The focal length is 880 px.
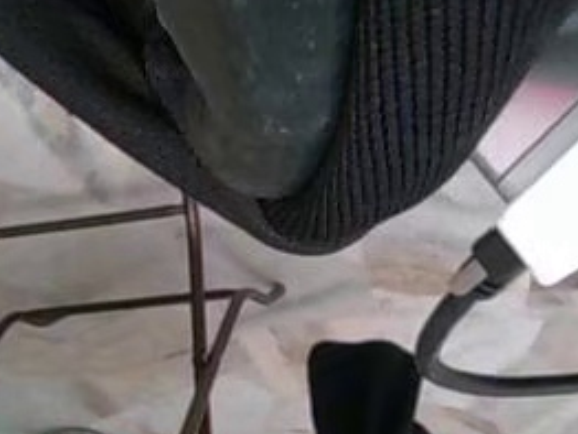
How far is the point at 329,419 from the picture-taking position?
1.020 m

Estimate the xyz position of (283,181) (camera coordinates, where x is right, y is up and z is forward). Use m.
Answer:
(-0.001, 0.003, 0.087)

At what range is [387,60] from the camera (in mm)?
72

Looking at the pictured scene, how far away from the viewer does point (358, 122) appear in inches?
2.92

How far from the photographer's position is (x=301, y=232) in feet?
0.317

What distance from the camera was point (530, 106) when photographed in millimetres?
140

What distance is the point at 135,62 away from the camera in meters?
0.113

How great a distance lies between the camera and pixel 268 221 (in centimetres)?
10.2

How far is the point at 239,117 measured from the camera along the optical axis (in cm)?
7.8

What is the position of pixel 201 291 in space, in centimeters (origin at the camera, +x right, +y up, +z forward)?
(-13.1, -11.4, 131.5)

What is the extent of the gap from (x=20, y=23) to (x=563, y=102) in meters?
0.079

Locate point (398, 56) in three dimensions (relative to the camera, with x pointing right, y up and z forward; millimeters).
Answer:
(9, 13, 72)

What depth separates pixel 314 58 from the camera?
0.241 feet
